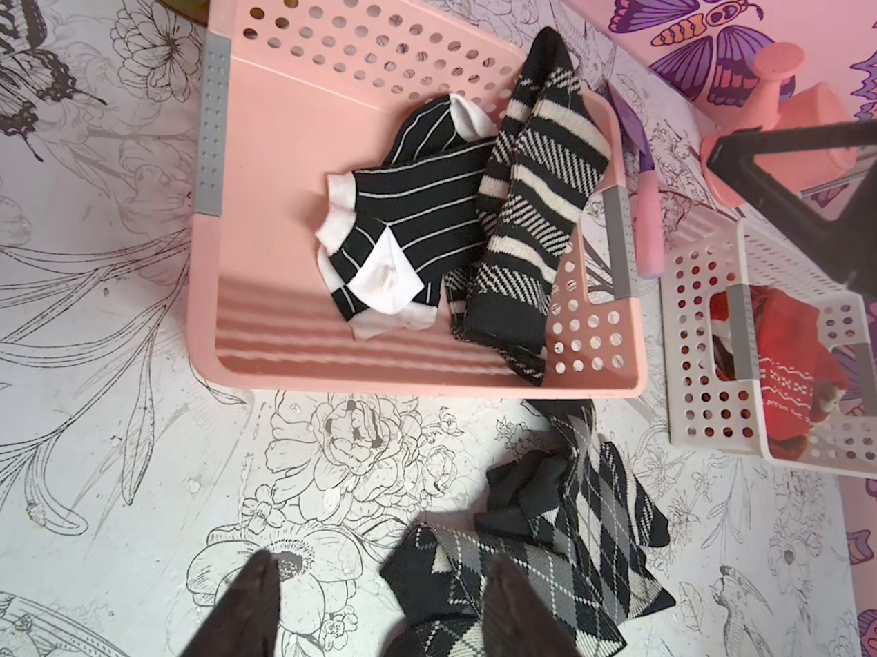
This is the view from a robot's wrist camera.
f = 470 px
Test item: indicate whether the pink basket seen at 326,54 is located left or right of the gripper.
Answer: left
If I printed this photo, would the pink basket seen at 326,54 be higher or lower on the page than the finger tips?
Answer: higher
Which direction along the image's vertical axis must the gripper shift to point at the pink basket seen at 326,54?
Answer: up
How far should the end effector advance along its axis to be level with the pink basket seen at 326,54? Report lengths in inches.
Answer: 10.7
